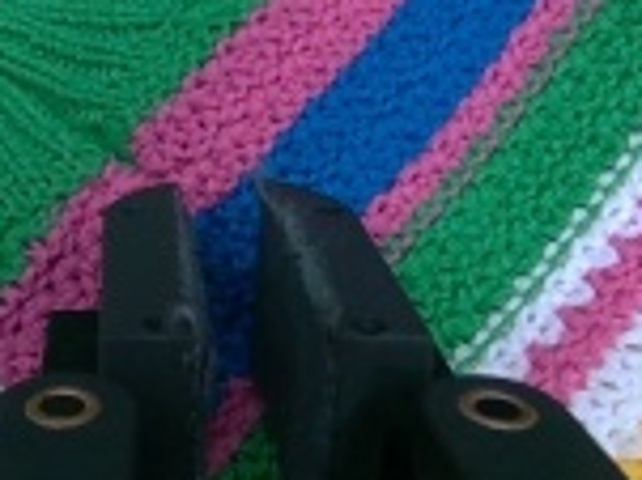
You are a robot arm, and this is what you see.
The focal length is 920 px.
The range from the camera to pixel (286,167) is 10.1 centimetres.
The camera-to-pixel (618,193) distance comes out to 11.9 centimetres.
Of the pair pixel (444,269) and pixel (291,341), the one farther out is pixel (444,269).
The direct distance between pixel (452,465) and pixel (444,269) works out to 4.8 centimetres.
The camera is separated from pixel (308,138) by 11.3 centimetres.
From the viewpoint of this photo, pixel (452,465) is 6.7 centimetres away.
